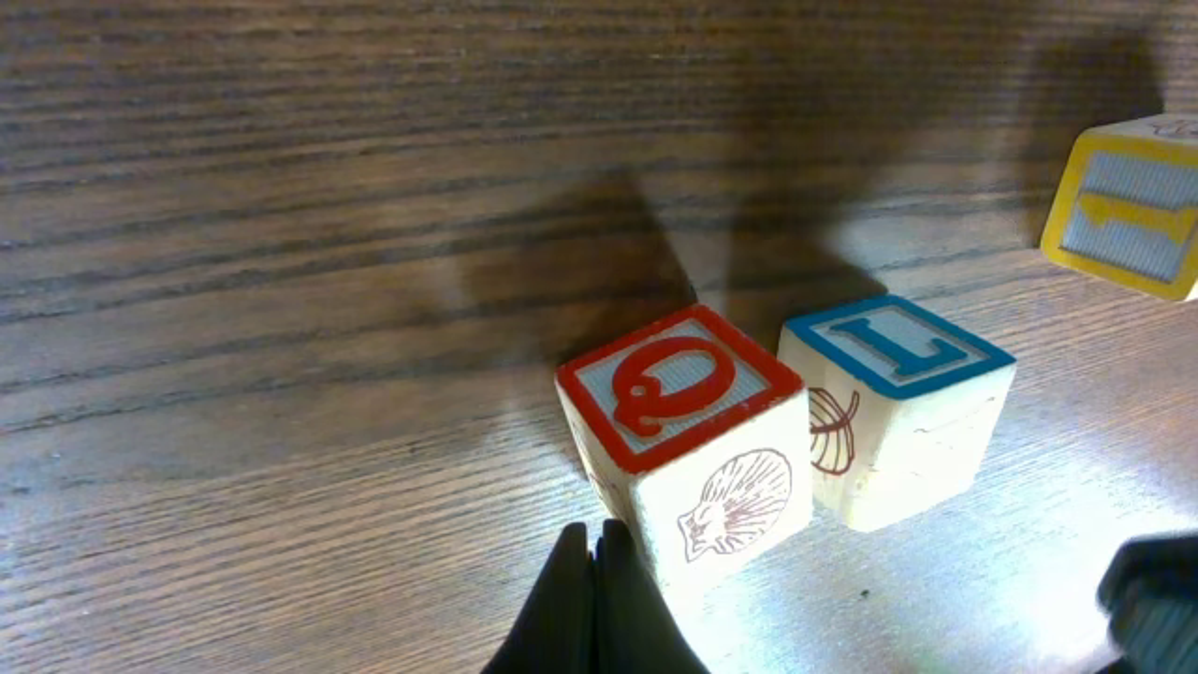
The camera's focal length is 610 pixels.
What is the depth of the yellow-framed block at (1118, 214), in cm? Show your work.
Physical size: about 3.4 cm
Edge pixels: (1118, 124), (1118, 283)
Size in pixels = 283 - 124 = 159 px
Depth = focal length * physical size / size in pixels = 610 * 3.4 / 159 = 13.0 cm
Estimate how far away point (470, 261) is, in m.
0.089
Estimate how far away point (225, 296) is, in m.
0.078
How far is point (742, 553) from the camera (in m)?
0.097
